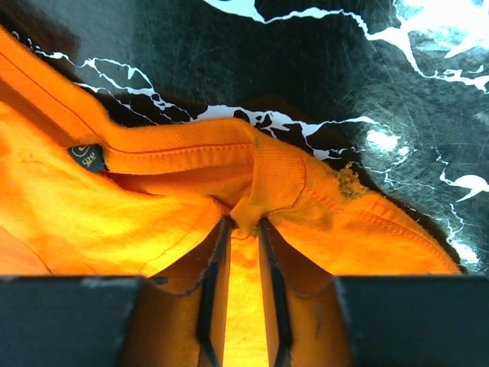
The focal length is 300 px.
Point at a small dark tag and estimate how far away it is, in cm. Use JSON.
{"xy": [89, 156], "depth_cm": 12.1}
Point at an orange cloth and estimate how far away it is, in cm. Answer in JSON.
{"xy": [130, 219], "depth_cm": 16.4}
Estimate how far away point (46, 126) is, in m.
0.12
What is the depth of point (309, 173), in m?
0.11
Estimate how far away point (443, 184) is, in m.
0.11
